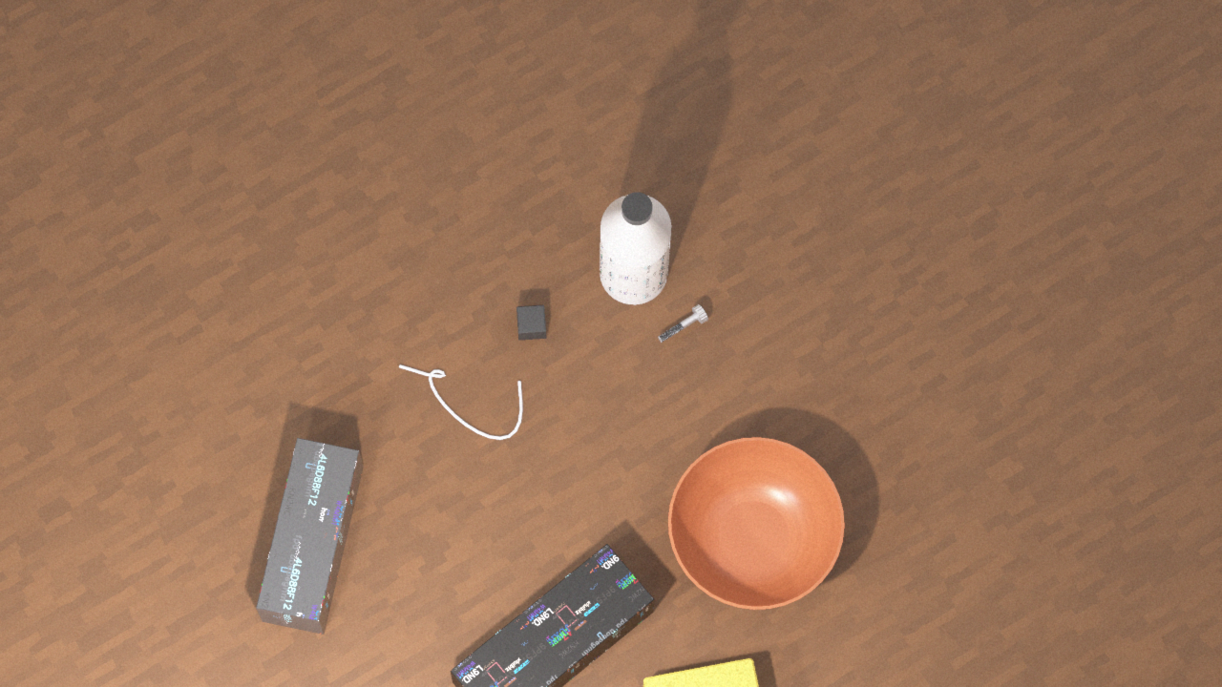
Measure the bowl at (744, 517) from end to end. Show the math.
True span ~ 17.4 cm
Endpoints: (677, 484), (834, 562)
Apparent span = sqrt((834 - 677)**2 + (562 - 484)**2) = 175 px
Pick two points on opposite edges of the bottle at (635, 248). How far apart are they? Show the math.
True span ~ 6.8 cm
Endpoints: (601, 247), (669, 249)
Apparent span = sqrt((669 - 601)**2 + (249 - 247)**2) = 68 px
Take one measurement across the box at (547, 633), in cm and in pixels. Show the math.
True span ~ 8.1 cm
Endpoints: (527, 608), (579, 672)
Apparent span = sqrt((579 - 527)**2 + (672 - 608)**2) = 82 px
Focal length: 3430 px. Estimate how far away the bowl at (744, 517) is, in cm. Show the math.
Distance = focal length * true span / apparent span = 3430 * 17.4 / 175 = 341.0 cm
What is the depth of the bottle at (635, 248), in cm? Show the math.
Distance = focal length * true span / apparent span = 3430 * 6.8 / 68 = 343.0 cm
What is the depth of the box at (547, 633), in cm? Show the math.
Distance = focal length * true span / apparent span = 3430 * 8.1 / 82 = 338.8 cm
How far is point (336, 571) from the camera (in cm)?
342.0
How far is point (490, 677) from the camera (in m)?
3.346
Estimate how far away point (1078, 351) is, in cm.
351.1
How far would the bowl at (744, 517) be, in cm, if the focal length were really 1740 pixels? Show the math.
Distance = focal length * true span / apparent span = 1740 * 17.4 / 175 = 173.0 cm
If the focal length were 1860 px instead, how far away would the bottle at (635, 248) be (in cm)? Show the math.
Distance = focal length * true span / apparent span = 1860 * 6.8 / 68 = 186.0 cm
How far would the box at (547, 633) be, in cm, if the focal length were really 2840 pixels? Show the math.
Distance = focal length * true span / apparent span = 2840 * 8.1 / 82 = 280.5 cm
